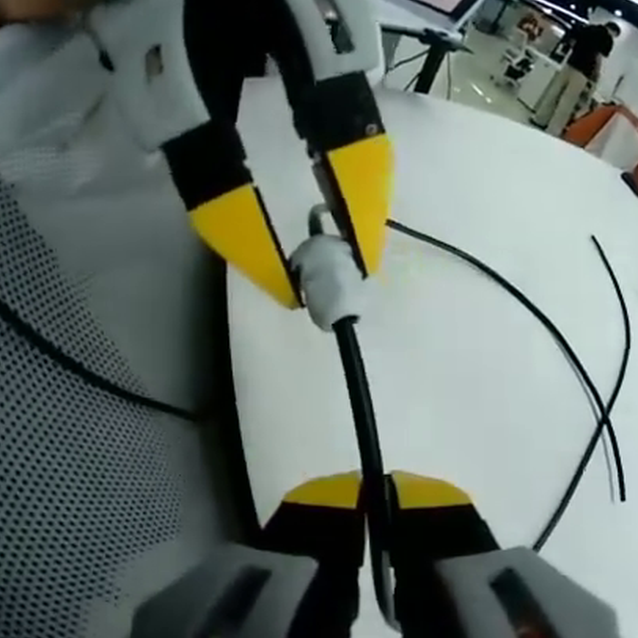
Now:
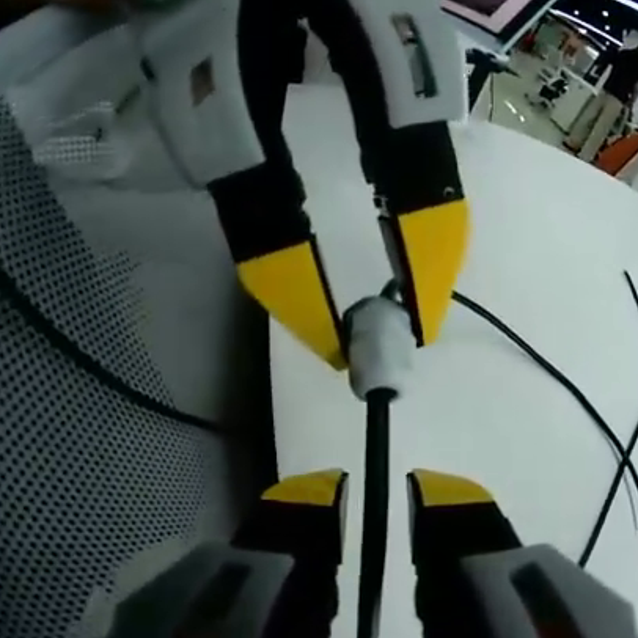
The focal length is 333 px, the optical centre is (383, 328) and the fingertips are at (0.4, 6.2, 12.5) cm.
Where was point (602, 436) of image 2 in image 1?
[583, 386]
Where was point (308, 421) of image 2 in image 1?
[270, 390]
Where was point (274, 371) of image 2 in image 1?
[232, 342]
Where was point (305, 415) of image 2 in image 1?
[267, 384]
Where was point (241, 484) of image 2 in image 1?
[216, 468]
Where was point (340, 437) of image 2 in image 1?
[302, 403]
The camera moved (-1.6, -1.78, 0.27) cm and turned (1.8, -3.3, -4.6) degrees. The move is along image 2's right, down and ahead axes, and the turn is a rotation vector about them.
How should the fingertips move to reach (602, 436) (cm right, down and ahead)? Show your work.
Match in image 1: (583, 386)
Lens distortion: too large to triangulate
Depth by eye ≈ 26.3 cm
Right of the camera ≈ 21.6 cm
Down from the camera ≈ 10.6 cm
From the fingertips = (right, down, depth) − fingertips = (21.6, 10.6, 26.3) − (0.4, 6.2, 12.5) = (21.2, 4.4, 13.8) cm
Would closing now pinch that exact spot? no
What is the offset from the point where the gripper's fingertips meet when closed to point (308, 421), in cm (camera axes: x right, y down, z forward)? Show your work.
Match in image 1: (270, 390)
Lens distortion: small
Corrected for the turn = (270, 390) rotated by (-1.8, 3.3, 4.6) degrees = (285, 391)
Disparity in y = 391 − 421 = -30 px
Pixels from centre = 391 − 328 = 63 px
Depth = (focal length × move down − pixels from centre × move ahead) / disparity = (333 × (-1.78) − 63 × 0.27) / (-30) = (-592.74 − 17.01) / (-30) = -609.75 / (-30) = 20.3 cm
Right of the camera ≈ -4.7 cm
Down from the camera ≈ 6.0 cm
From the fingertips = (right, down, depth) − fingertips = (-4.7, 6.0, 20.3) − (0.4, 6.2, 12.5) = (-5.1, -0.2, 7.8) cm
Would closing now pinch that exact spot? no
